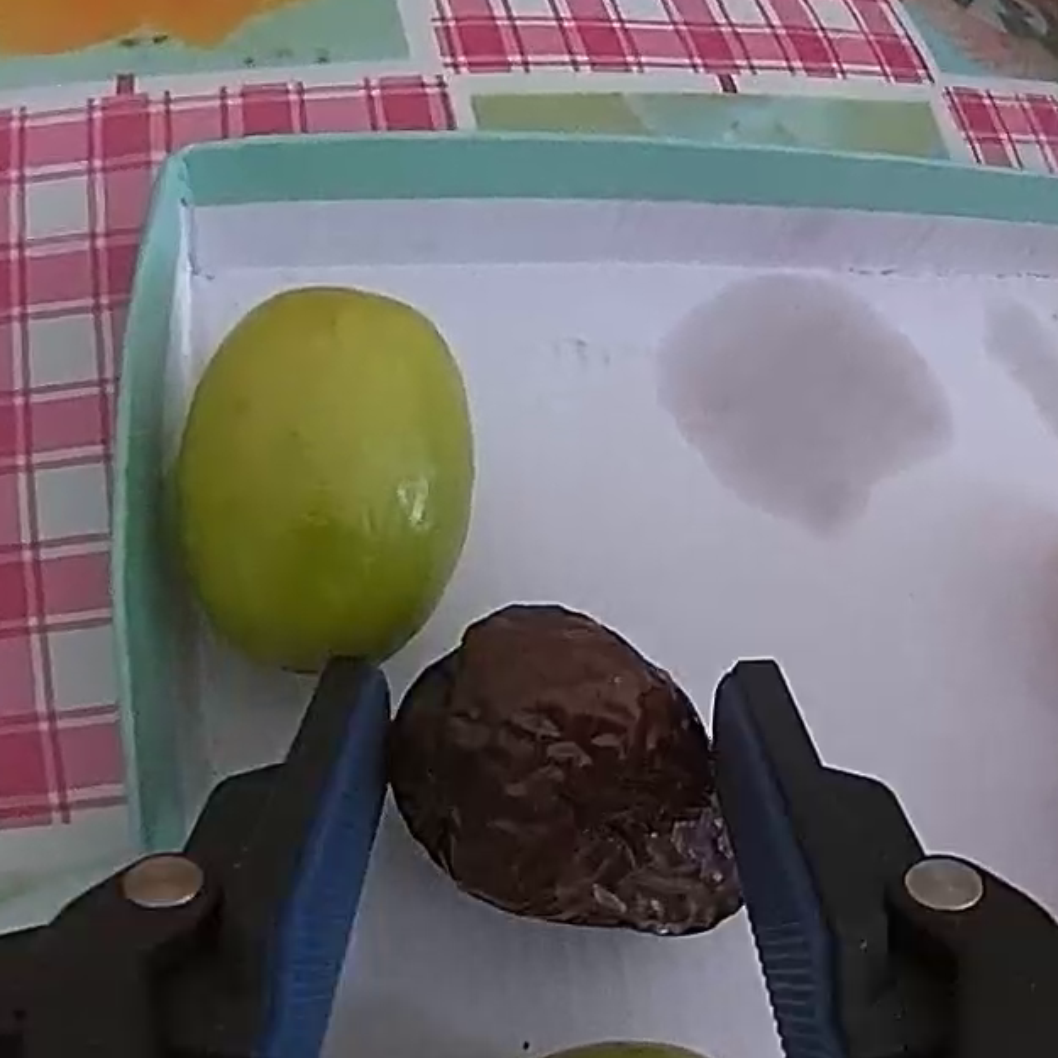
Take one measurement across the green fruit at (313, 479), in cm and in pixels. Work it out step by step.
True size ≈ 3.7 cm
Edges: (173, 479), (471, 479)
Size in pixels = 471 − 173 = 298 px
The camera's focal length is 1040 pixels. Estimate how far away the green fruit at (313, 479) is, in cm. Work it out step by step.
Distance from the camera = focal length × true size ÷ size in pixels = 1040 × 3.7 ÷ 298 = 12.9 cm
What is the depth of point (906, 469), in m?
0.18
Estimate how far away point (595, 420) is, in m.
0.17
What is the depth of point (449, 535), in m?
0.13
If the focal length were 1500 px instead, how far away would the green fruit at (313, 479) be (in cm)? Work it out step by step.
Distance from the camera = focal length × true size ÷ size in pixels = 1500 × 3.7 ÷ 298 = 18.6 cm
